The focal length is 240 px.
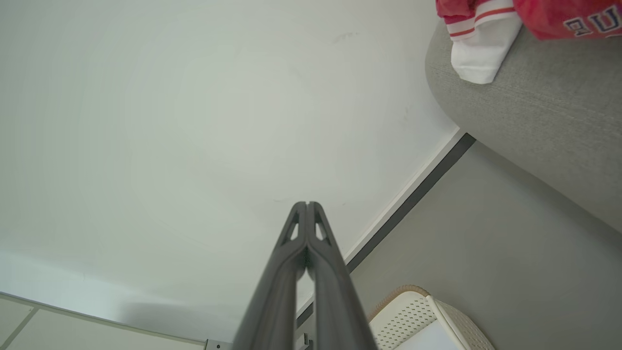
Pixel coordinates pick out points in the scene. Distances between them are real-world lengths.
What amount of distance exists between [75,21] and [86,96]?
0.474 ft

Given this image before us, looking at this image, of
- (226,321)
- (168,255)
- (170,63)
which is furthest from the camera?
(226,321)

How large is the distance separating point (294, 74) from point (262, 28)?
0.101 meters

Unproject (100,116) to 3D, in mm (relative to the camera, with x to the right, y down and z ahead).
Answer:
(-474, -174, 524)

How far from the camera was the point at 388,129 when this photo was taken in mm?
590

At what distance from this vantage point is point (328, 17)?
45.3 cm

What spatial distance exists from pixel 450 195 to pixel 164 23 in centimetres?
75.5

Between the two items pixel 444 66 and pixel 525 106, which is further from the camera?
pixel 444 66

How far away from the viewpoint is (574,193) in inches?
9.18

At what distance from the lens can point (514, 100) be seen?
0.224 m

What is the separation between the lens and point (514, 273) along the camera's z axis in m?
0.434

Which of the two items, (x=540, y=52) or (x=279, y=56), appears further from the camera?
(x=279, y=56)

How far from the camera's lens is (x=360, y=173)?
65.6 centimetres

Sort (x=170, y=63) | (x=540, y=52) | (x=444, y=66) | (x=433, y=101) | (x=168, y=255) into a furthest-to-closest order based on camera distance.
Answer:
(x=168, y=255) → (x=433, y=101) → (x=170, y=63) → (x=444, y=66) → (x=540, y=52)

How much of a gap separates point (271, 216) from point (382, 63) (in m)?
0.489

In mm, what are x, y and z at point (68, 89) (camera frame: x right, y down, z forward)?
(-517, -222, 486)

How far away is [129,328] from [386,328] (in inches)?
31.93

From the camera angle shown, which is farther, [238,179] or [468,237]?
[238,179]

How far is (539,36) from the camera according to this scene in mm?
158

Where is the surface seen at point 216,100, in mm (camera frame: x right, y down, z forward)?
(-207, -205, 527)

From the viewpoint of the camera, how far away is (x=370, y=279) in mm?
787

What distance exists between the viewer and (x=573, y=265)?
0.362m

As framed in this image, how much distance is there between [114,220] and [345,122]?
0.717 m
